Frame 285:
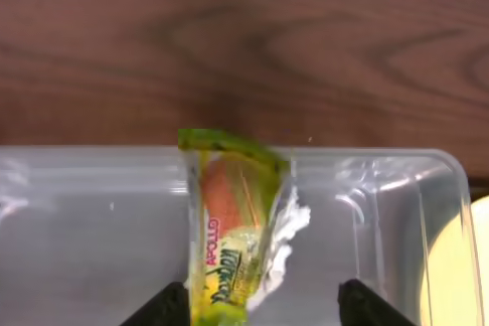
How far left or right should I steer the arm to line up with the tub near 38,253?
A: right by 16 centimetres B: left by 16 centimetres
B: left by 16 centimetres
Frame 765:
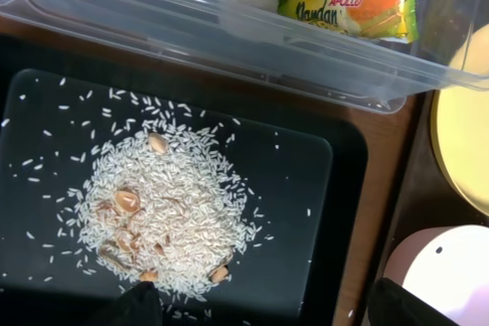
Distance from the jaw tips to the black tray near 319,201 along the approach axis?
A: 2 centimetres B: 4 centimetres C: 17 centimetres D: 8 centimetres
C: 17 centimetres
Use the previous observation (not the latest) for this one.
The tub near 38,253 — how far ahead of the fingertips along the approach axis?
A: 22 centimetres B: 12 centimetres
B: 12 centimetres
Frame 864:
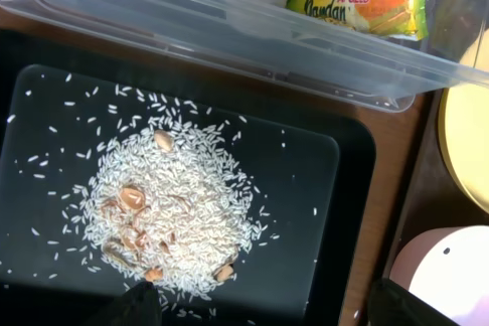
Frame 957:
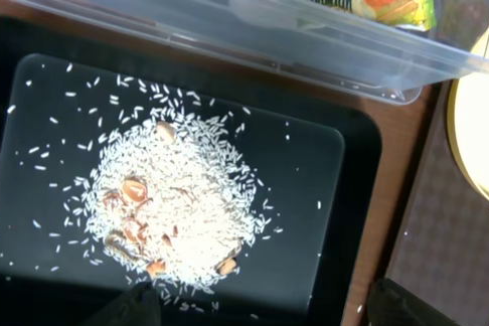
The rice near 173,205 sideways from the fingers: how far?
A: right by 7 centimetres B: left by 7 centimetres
B: left by 7 centimetres
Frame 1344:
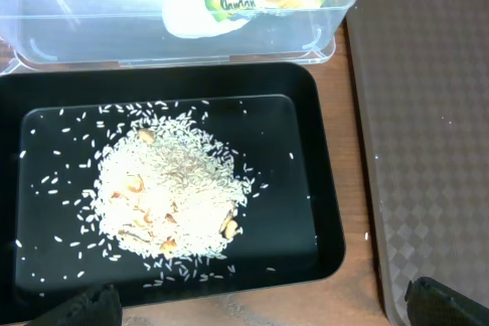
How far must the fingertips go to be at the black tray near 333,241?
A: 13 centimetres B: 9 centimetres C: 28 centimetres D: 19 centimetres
D: 19 centimetres
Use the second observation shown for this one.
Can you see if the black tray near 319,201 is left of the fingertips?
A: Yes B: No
B: No
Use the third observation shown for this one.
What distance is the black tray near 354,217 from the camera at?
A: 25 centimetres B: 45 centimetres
A: 25 centimetres
